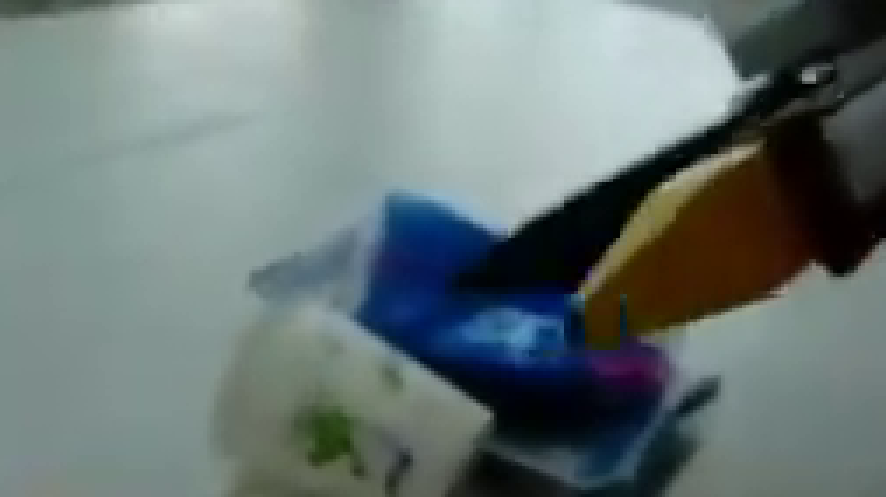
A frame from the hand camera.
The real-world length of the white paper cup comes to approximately 84 millimetres.
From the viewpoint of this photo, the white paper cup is 230 millimetres away.
